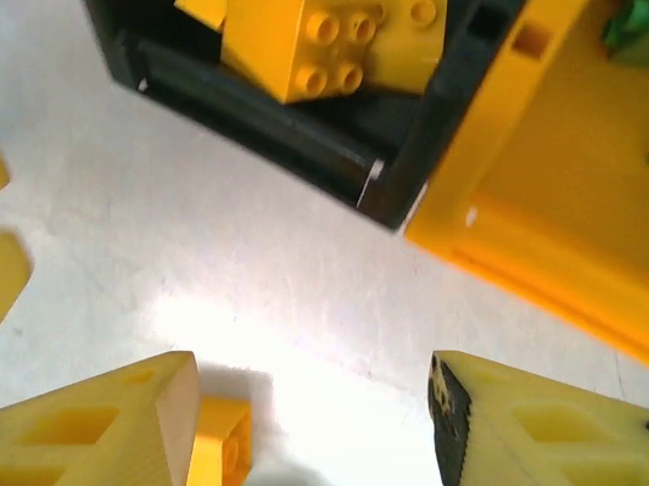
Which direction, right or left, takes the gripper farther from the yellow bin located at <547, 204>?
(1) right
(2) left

(2) left

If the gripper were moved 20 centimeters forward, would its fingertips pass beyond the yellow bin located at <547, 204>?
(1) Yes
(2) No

(1) Yes

